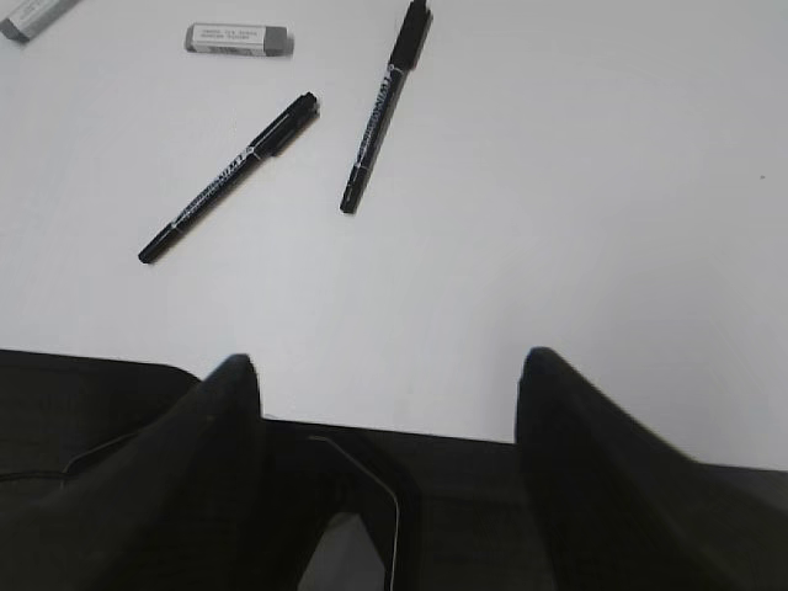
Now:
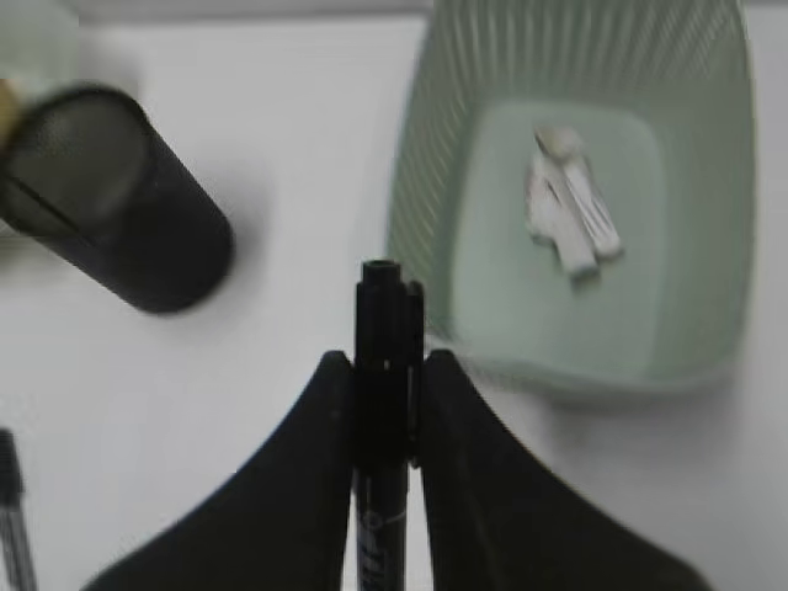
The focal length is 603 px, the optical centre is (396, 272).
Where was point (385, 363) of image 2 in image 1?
moved
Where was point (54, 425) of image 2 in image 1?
out of view
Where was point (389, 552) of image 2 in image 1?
moved
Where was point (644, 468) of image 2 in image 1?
out of view
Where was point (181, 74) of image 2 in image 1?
out of view
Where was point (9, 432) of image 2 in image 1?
out of view
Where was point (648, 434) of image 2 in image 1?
out of view
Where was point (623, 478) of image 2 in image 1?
out of view
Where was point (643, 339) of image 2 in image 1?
out of view
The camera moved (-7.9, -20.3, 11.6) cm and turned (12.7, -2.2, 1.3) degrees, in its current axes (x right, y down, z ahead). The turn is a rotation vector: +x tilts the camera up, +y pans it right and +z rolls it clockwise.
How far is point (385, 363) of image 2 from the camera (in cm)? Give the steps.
In image 1: it moved, so can't triangulate
Depth by eye ≈ 11.2 cm
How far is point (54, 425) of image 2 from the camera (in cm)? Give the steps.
In image 1: out of view, so can't triangulate
Depth by eye ≈ 33.1 cm
